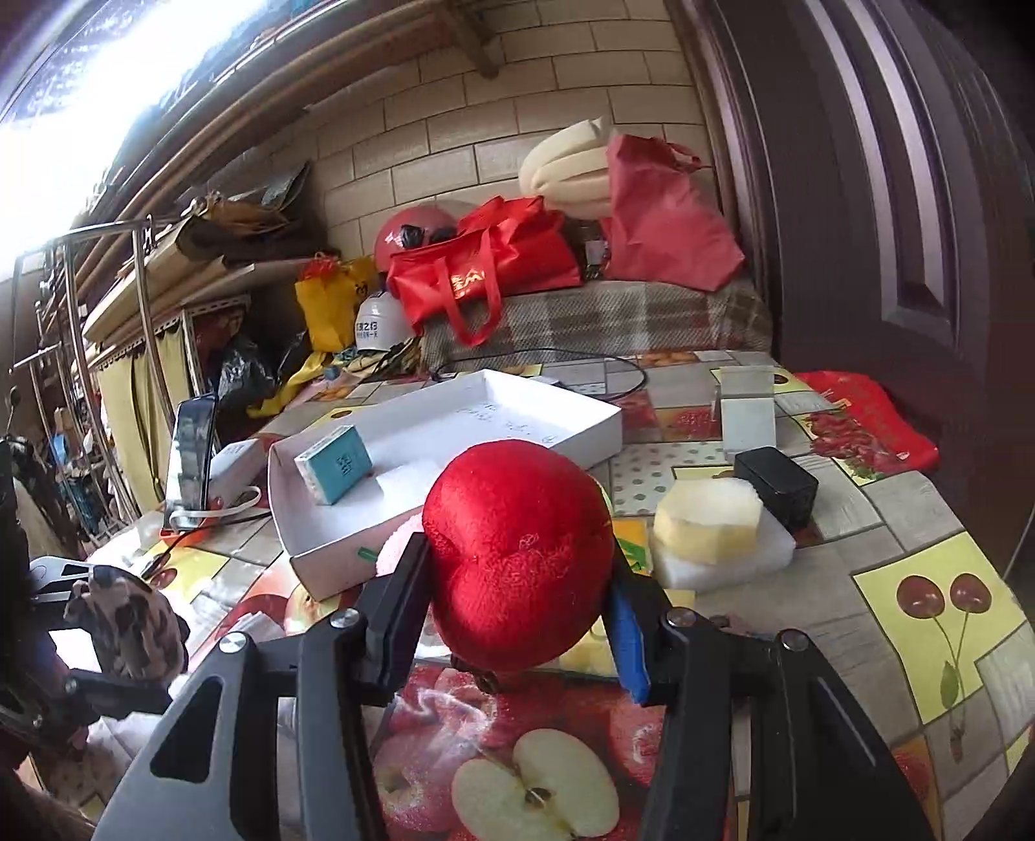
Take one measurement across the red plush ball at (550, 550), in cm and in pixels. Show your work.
Physical size ~ 4.8 cm
Edges: (432, 565), (615, 543)
Apparent size = sqrt((615 - 432)**2 + (565 - 543)**2) = 184 px
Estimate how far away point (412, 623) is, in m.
0.09
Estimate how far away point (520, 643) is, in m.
0.08
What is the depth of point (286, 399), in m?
1.05
